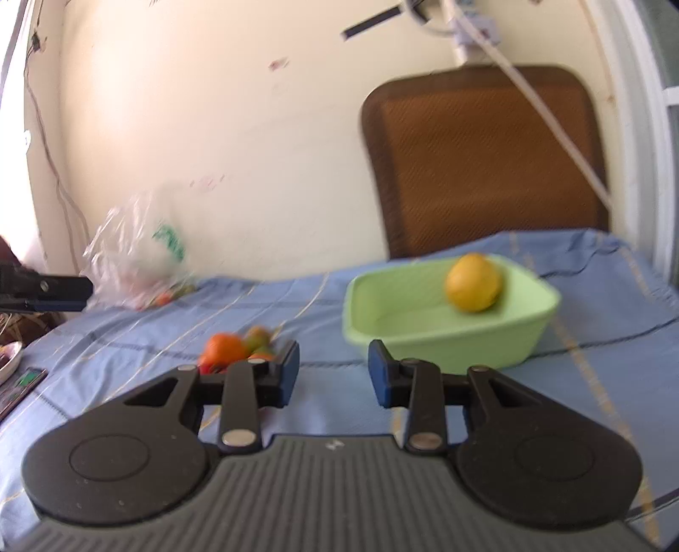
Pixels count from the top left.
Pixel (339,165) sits 18.7 inches from the camera.
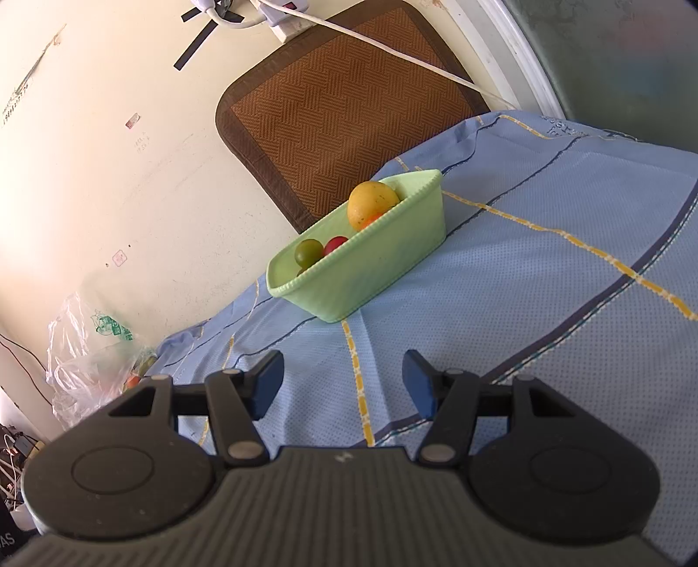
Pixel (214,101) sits 17.1 inches from the camera.
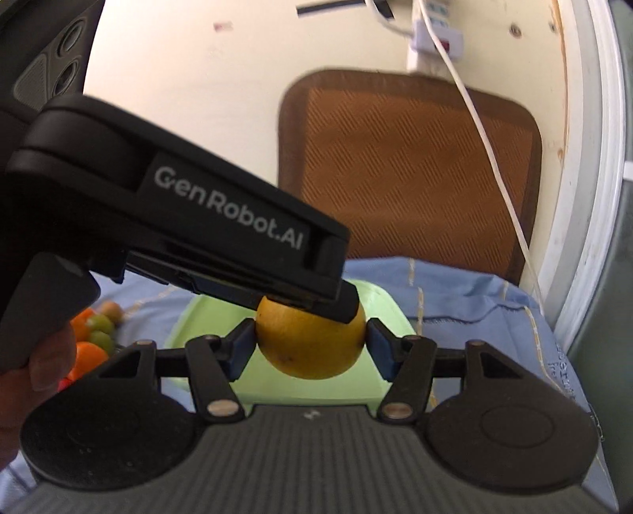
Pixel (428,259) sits 15.1 inches from the camera.
